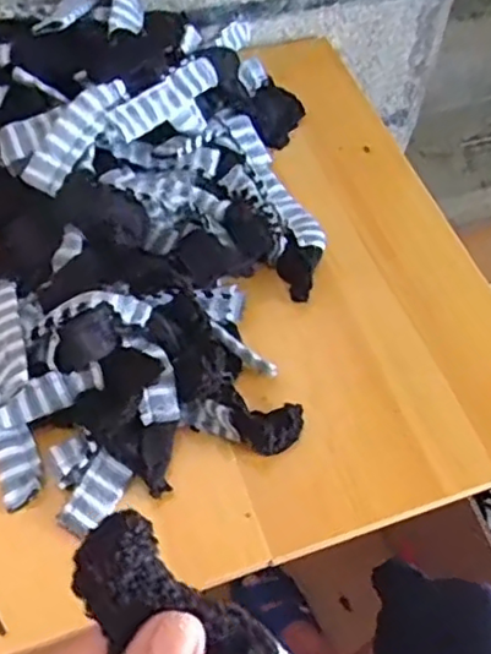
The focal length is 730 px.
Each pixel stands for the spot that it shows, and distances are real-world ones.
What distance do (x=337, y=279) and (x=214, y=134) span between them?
0.689ft

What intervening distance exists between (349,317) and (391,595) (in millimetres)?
250

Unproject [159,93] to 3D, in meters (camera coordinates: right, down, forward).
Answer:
(-0.083, -0.228, 0.720)

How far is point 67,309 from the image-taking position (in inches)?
23.20

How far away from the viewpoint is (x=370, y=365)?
655 millimetres

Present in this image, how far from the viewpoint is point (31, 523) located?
569 millimetres

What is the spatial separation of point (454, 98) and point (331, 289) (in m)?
0.957

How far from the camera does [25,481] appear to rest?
57.8 centimetres

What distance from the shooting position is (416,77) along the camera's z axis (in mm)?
1100

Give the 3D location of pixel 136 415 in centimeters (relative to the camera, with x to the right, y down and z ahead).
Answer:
(-8.6, 7.1, 58.2)

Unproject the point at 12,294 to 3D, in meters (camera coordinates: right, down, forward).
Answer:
(-0.196, -0.027, 0.624)

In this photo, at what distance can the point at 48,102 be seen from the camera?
68.4 centimetres

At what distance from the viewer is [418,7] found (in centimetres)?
100.3

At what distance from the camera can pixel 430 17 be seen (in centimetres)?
102.5

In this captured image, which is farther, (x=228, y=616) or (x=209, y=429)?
(x=209, y=429)

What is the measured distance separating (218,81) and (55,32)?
172mm

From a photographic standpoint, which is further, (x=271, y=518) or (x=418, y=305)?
(x=418, y=305)

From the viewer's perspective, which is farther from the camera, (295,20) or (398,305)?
(295,20)

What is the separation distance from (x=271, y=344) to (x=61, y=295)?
0.189 meters

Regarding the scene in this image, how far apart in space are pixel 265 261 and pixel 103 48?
0.254 meters

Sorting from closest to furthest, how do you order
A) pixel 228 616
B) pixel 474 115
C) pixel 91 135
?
pixel 228 616
pixel 91 135
pixel 474 115

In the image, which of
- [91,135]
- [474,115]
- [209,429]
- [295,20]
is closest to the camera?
[209,429]

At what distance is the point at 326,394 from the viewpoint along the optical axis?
25.09 inches
